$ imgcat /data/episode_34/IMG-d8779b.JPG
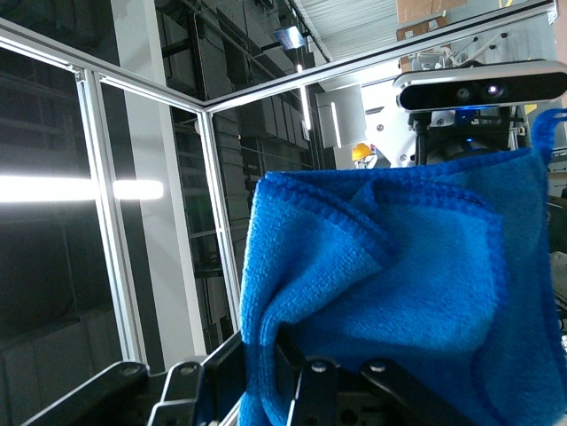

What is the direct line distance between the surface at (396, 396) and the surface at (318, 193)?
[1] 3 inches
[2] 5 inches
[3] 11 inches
[1]
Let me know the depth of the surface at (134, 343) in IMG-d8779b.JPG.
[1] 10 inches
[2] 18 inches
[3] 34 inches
[3]
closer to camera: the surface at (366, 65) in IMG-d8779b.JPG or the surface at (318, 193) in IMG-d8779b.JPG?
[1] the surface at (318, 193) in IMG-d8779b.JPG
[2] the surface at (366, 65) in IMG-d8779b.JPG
[1]
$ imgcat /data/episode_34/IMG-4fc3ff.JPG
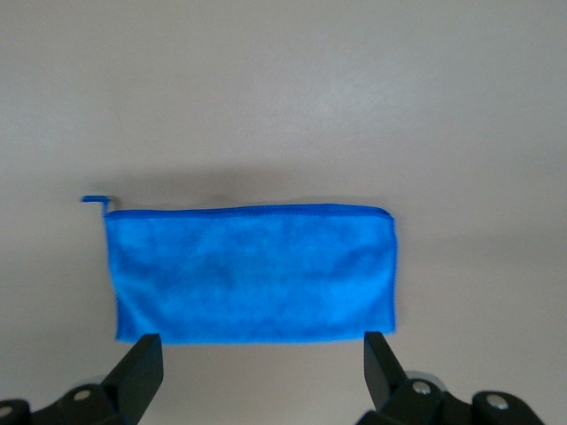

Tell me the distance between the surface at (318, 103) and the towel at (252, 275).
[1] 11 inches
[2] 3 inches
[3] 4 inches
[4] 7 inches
[4]
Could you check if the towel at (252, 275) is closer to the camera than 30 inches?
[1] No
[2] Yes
[2]
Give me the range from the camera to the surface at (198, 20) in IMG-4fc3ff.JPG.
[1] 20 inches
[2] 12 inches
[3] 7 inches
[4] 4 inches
[2]
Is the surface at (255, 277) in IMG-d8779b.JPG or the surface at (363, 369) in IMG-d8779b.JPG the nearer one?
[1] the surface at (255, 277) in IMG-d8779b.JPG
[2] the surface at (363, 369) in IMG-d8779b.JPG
[2]
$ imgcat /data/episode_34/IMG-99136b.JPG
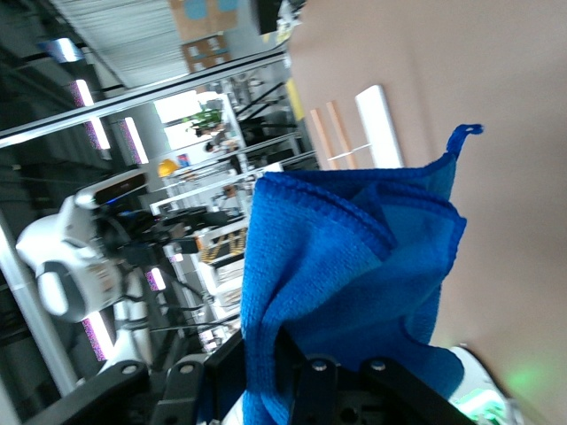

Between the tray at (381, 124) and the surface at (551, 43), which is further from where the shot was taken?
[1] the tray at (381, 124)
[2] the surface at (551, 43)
[1]
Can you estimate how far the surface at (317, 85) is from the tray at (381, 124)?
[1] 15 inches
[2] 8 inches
[1]
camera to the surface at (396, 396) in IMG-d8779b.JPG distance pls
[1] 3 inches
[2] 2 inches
[1]
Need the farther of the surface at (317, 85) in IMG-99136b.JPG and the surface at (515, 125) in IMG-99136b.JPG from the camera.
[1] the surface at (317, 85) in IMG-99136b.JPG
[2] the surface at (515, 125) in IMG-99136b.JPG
[1]
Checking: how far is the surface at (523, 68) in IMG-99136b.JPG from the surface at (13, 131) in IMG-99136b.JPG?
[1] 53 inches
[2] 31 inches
[1]
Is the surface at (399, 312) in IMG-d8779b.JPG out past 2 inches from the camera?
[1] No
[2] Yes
[2]
